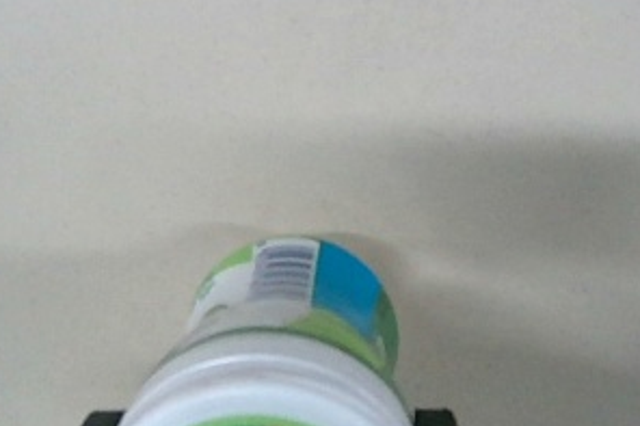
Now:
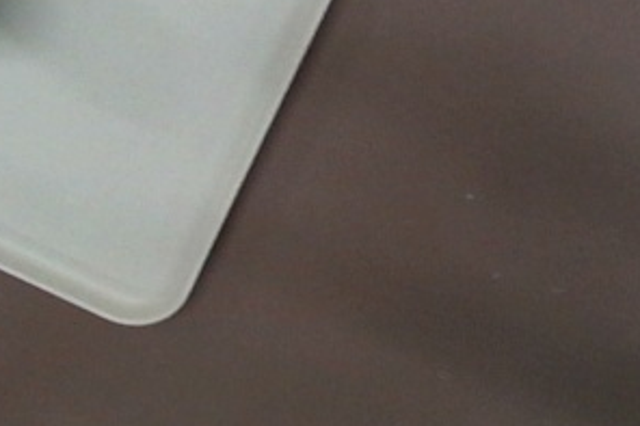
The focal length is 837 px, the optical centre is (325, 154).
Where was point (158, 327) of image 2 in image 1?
out of view
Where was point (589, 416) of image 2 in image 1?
out of view
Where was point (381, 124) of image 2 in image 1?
out of view
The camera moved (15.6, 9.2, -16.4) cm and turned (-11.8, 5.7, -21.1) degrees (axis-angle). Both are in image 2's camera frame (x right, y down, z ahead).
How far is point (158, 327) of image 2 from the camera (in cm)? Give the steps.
Match in image 1: out of view, so can't triangulate
Depth by eye ~ 46.2 cm
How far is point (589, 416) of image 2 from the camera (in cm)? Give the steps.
Match in image 1: out of view, so can't triangulate
Depth by eye ~ 45.6 cm
